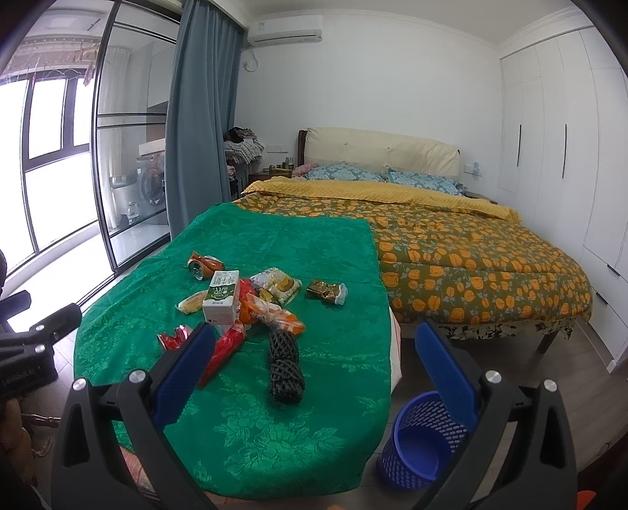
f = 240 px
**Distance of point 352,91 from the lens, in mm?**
That's 2082 mm.

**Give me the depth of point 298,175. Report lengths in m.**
The depth is 2.27 m.

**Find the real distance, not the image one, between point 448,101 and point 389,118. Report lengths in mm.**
Close to 721 mm.

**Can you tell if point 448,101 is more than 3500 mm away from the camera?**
Nope

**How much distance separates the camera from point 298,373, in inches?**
Depth: 11 in.

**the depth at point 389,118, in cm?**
213 cm or so.

